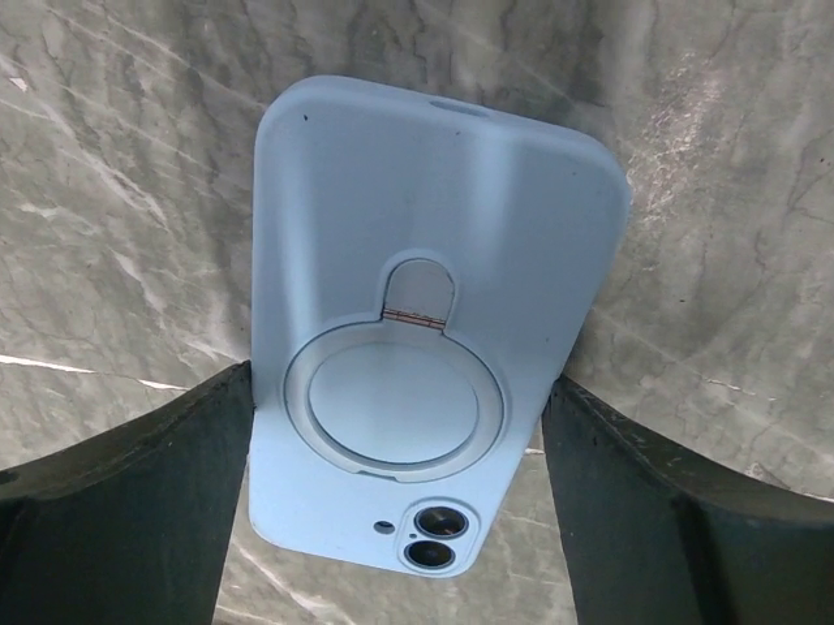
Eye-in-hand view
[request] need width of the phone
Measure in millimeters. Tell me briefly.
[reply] About 74 millimetres.
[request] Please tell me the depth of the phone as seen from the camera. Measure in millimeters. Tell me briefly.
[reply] About 112 millimetres from the camera.
